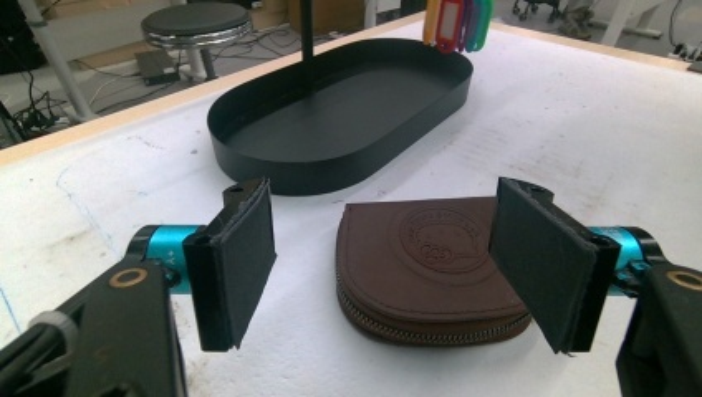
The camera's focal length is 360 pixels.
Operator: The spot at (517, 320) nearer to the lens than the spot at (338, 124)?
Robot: yep
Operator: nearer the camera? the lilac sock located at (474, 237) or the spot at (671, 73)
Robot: not in the image
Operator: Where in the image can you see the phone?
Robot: can't see any phone
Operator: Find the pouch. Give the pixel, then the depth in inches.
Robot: (429, 268), 7.0 inches
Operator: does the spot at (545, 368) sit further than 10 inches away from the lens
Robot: nope
